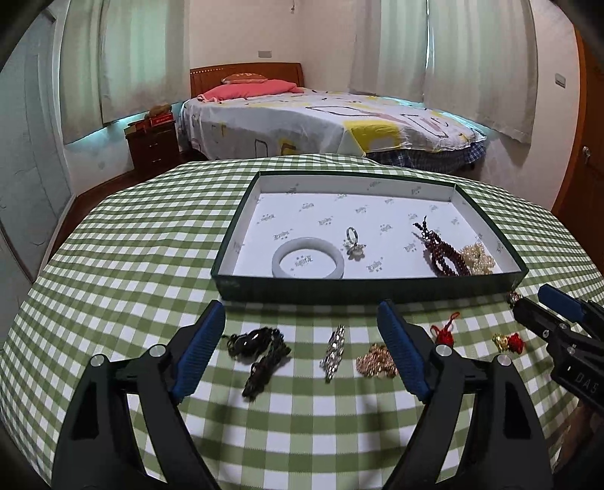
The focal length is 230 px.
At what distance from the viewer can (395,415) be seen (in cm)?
11.7

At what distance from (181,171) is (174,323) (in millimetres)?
460

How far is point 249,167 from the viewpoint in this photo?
1.398ft

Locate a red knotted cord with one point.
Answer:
[446, 334]

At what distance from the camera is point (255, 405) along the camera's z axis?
12.6cm

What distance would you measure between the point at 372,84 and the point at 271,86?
930mm

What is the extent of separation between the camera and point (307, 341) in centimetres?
16.8

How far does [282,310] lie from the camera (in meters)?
0.190

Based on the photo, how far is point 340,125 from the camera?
0.514 metres

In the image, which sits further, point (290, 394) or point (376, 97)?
point (376, 97)

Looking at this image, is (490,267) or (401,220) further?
(401,220)

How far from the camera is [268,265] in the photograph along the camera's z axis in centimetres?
23.0

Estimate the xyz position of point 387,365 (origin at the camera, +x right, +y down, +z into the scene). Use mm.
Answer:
(62, 89, 144)

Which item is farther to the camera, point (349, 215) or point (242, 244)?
point (349, 215)

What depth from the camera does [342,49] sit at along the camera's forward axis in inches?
69.46

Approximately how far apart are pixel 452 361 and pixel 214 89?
2338 millimetres

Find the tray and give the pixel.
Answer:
(362,290)

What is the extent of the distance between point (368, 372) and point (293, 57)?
3162 mm

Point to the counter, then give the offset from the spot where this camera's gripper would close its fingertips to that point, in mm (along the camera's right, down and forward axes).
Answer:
(113, 264), offset (-241, -8, 94)

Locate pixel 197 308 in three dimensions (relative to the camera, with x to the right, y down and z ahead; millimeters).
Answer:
(-93, 59, 187)
